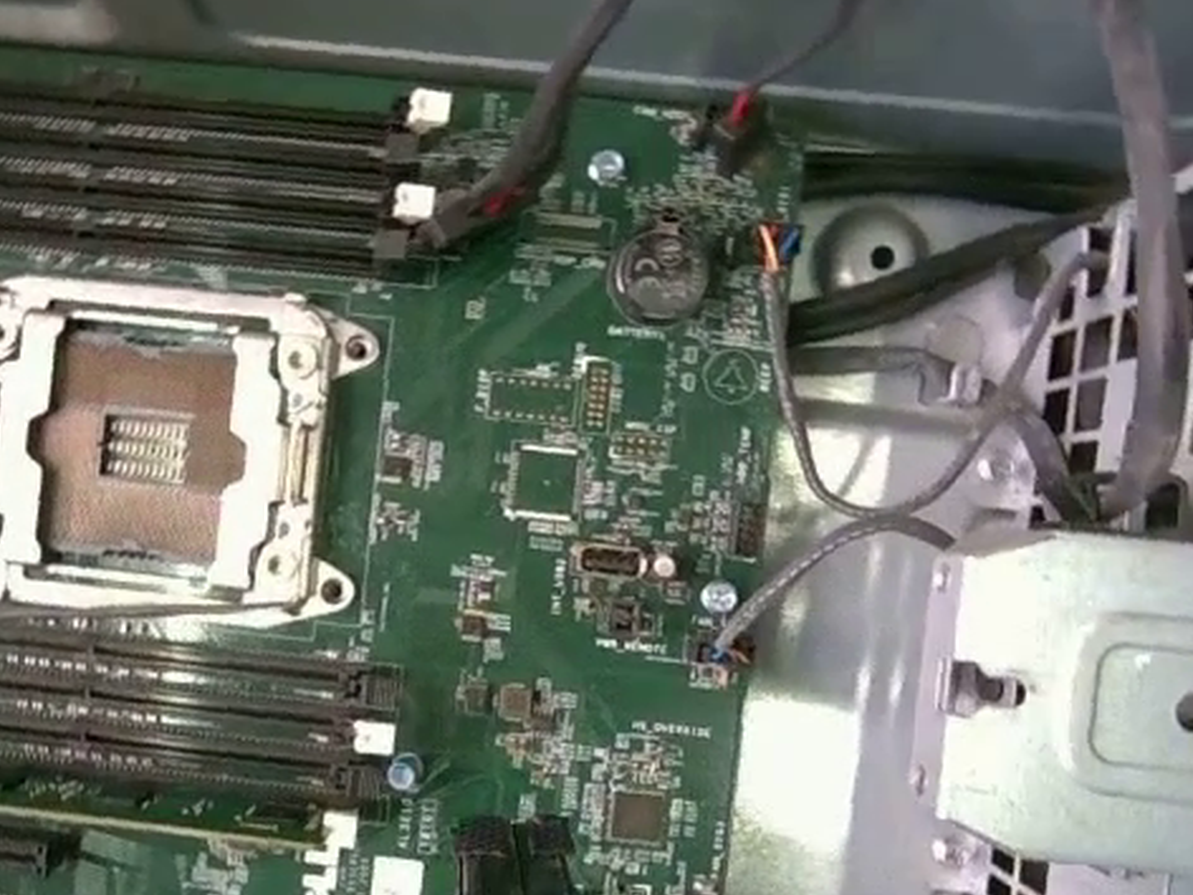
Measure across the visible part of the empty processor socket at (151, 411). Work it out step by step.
Real size ≈ 7.4 cm
Opposite edges: (135, 604), (162, 287)
Size in the image = √((162 − 135)² + (604 − 287)²) = 318 px
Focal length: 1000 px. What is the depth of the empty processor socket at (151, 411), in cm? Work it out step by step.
Distance from the camera = focal length × real size ÷ size in the image = 1000 × 7.4 ÷ 318 = 23.3 cm
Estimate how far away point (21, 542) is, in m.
0.228
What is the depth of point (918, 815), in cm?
23.9
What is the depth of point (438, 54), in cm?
22.1
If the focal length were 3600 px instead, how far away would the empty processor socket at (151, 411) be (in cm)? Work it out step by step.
Distance from the camera = focal length × real size ÷ size in the image = 3600 × 7.4 ÷ 318 = 83.8 cm
